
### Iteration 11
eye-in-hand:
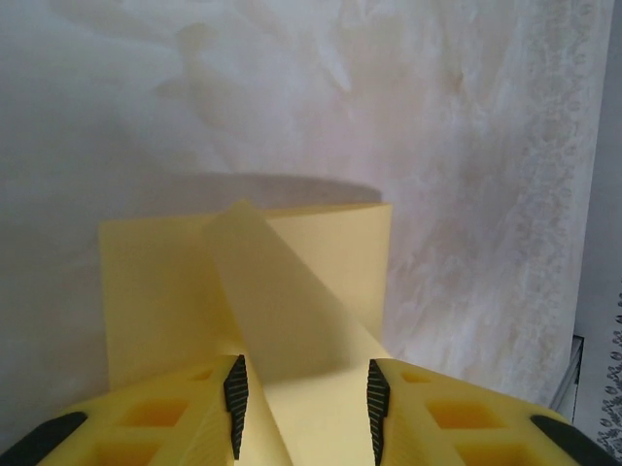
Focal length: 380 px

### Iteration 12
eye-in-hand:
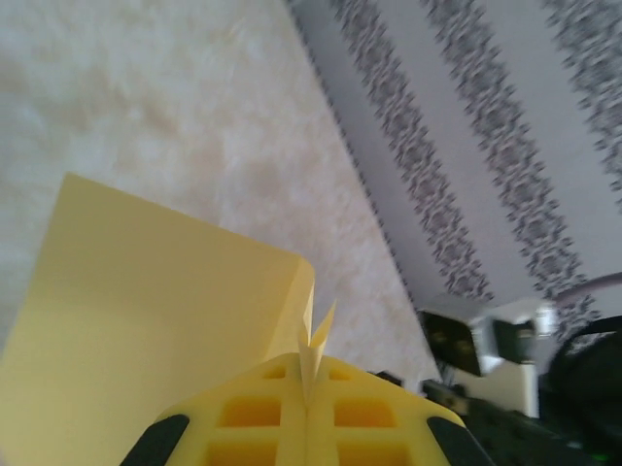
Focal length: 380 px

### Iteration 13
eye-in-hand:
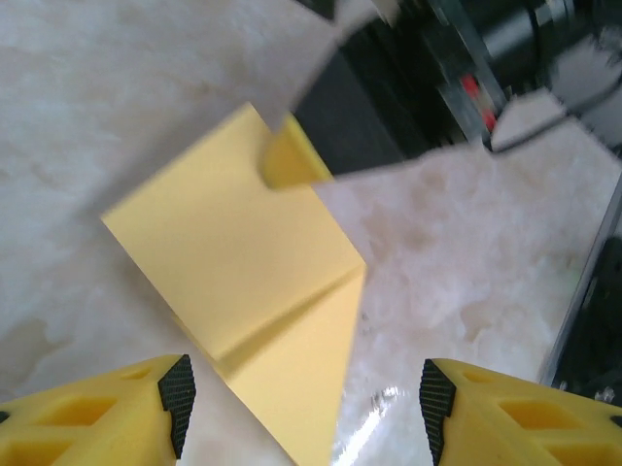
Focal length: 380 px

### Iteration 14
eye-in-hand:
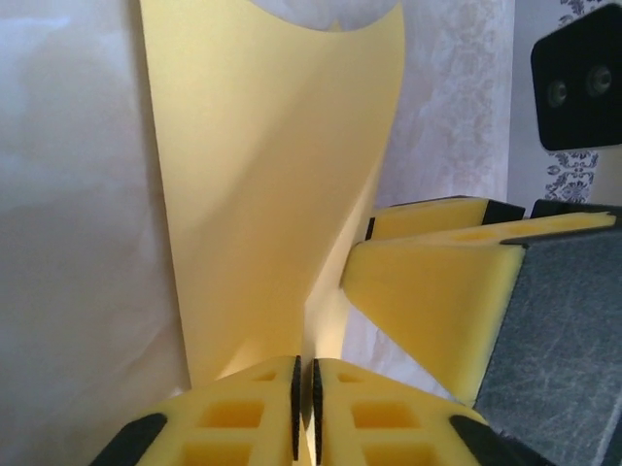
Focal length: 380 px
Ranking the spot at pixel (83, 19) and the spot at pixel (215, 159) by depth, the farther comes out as the spot at pixel (215, 159).
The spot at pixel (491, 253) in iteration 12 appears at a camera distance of 62.1 centimeters.
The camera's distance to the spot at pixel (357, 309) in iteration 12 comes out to 49.6 centimeters.
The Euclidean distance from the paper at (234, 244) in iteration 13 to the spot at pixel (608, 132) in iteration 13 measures 59.3 centimeters.
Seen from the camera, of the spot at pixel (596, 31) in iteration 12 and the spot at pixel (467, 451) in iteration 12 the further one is the spot at pixel (596, 31) in iteration 12.
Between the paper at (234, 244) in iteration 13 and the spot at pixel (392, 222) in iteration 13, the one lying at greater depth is the spot at pixel (392, 222) in iteration 13.
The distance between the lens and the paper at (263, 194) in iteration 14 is 11.0 centimeters.
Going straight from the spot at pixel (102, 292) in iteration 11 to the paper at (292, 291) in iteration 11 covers 4.5 centimeters.
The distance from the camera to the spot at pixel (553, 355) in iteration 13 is 32.4 centimeters.
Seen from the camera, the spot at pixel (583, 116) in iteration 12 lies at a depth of 51.3 centimeters.
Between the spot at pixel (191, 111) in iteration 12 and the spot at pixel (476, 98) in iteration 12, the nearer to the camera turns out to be the spot at pixel (191, 111) in iteration 12.
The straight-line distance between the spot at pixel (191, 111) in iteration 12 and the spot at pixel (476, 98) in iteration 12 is 43.2 centimeters.
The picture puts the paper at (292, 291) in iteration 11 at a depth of 10.2 centimeters.
